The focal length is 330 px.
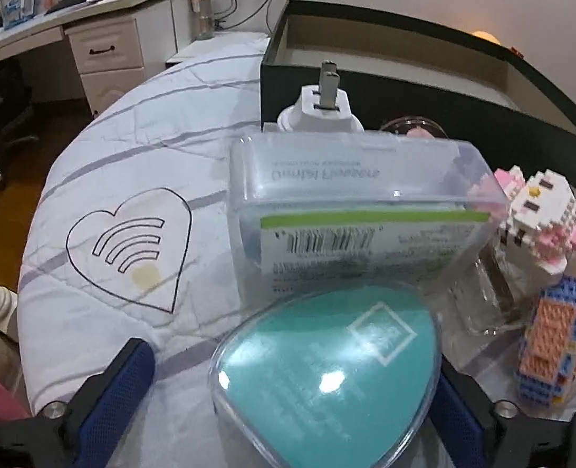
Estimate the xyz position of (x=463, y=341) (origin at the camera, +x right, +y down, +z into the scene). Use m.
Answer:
(0.071, 0.042, 0.112)

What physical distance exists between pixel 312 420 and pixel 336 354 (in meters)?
0.019

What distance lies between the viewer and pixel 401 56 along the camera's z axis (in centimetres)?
32.4

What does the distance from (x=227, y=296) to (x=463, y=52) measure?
0.387 metres

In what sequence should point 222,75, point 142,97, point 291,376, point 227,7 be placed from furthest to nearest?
point 227,7 > point 222,75 > point 142,97 > point 291,376

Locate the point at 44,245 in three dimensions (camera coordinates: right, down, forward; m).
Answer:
(-0.123, 0.004, 0.131)

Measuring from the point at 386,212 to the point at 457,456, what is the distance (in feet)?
0.234

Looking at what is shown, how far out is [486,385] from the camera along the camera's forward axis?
99mm

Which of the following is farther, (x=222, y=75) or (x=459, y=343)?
(x=222, y=75)

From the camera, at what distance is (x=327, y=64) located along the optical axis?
0.118 metres

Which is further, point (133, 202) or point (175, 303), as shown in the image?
point (133, 202)

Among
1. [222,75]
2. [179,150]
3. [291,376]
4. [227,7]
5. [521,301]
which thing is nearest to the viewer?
[291,376]

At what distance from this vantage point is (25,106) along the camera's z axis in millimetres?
1254

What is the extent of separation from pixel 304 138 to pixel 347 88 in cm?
7.8

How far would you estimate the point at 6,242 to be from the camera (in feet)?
3.200

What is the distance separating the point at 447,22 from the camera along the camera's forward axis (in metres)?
1.030

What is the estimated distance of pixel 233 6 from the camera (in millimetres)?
1146

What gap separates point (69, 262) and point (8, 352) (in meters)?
0.453

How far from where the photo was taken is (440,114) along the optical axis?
0.152m

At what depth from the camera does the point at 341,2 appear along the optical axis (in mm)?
1075

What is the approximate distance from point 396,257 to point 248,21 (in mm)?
1459

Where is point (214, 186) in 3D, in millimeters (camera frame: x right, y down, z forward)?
(-37, -24, 159)

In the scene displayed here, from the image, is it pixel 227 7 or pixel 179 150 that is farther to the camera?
pixel 227 7
